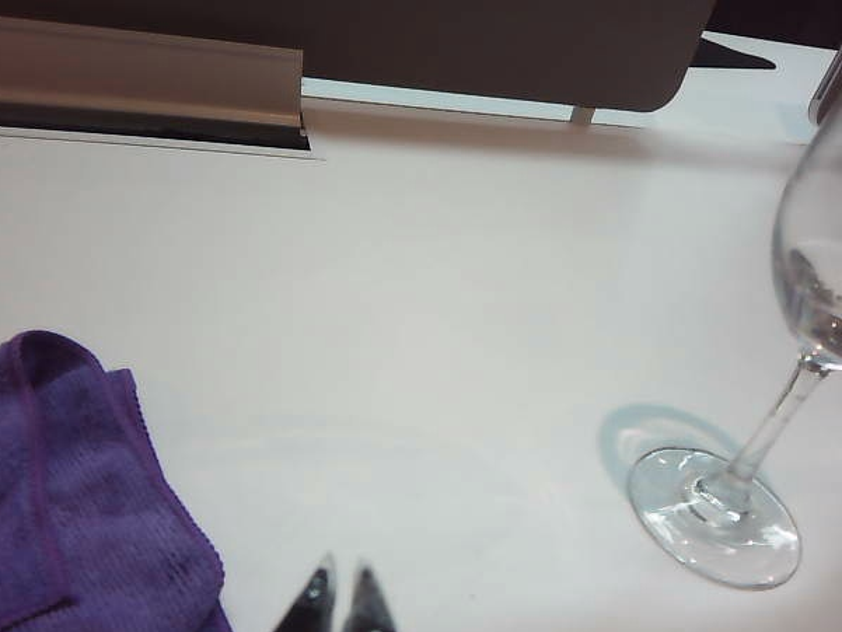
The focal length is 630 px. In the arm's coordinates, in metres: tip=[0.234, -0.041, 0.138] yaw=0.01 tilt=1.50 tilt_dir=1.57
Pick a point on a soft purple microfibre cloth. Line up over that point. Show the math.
Soft purple microfibre cloth: pixel (59, 520)
Spot straight below the gripper: below the image
Gap right in the image: about -0.100 m
Gap up in the image: about 0.091 m
Image right, in the arm's axes = (cos(yaw), sin(yaw)) = (cos(0.01), sin(0.01)) = (1.000, 0.010)
Image up, in the arm's axes = (-sin(yaw), cos(yaw)) = (-0.010, 1.000)
Move = gap right * image right + gap up * image up = -0.100 * (1.000, 0.010) + 0.091 * (-0.010, 1.000) = (-0.101, 0.090) m
New position = tip + move = (0.234, -0.041) + (-0.101, 0.090) = (0.133, 0.049) m
Length of the move = sqrt((-0.101)^2 + 0.090^2) = 0.135 m
Lined up before the move (within 0.02 m)? 0.135 >= 0.02, so no
